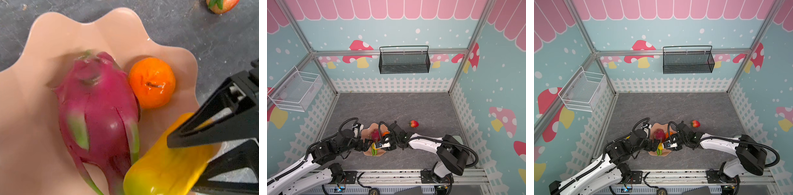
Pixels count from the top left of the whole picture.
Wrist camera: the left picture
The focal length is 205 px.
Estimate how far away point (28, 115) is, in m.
0.222
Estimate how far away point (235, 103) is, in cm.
16.4
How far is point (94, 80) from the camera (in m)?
0.188
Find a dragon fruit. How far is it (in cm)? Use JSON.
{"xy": [97, 109], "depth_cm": 18.2}
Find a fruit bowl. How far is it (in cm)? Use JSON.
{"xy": [18, 109], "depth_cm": 21.1}
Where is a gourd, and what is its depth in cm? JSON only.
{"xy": [164, 176], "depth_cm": 16.5}
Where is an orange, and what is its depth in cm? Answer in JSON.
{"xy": [151, 81], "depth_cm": 23.6}
